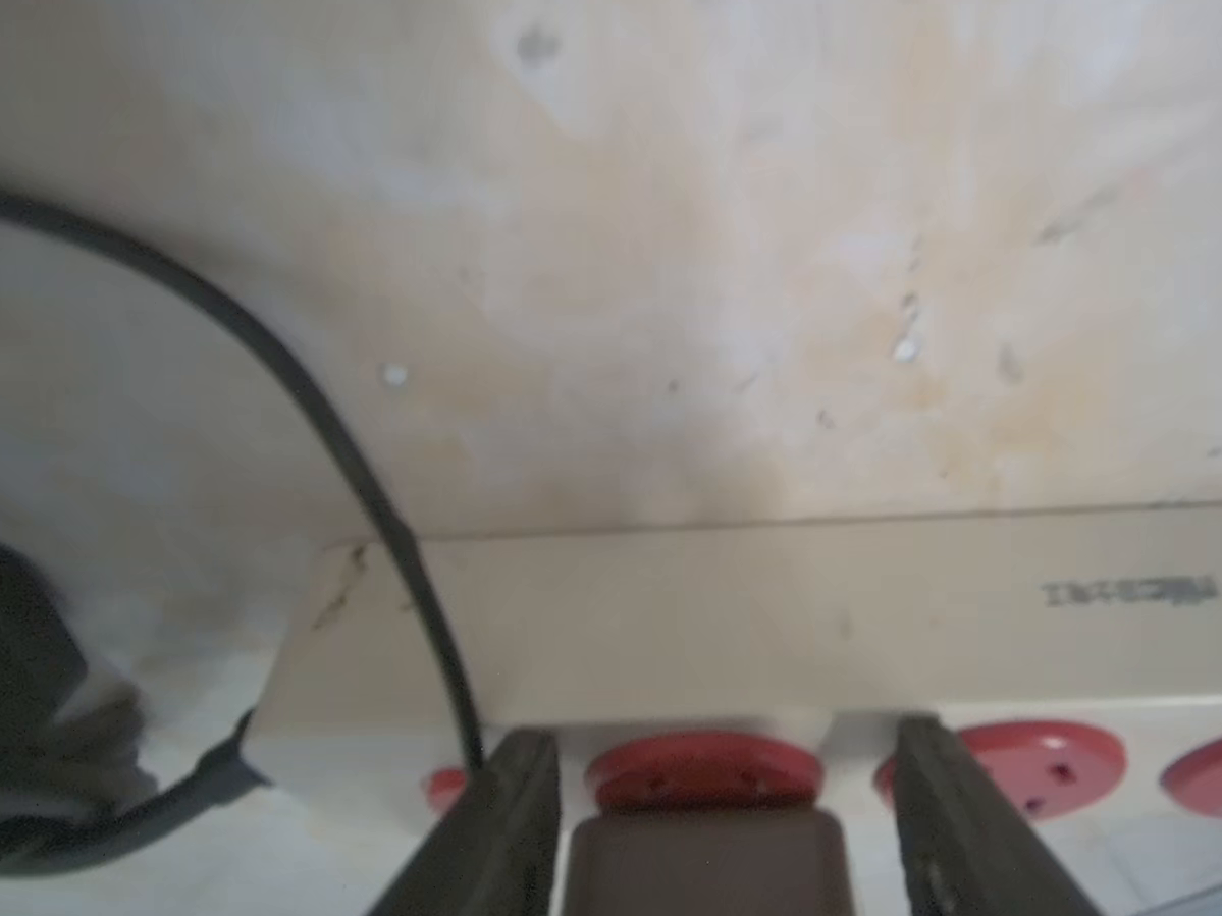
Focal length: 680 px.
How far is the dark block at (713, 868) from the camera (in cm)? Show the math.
Real span ≈ 3.9 cm
Edges: (567, 868), (849, 868)
Apparent span = 849 - 567 = 282 px
Depth = focal length * real span / apparent span = 680 * 3.9 / 282 = 9.4 cm
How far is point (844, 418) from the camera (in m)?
0.09
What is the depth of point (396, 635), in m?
0.10
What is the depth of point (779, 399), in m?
0.09
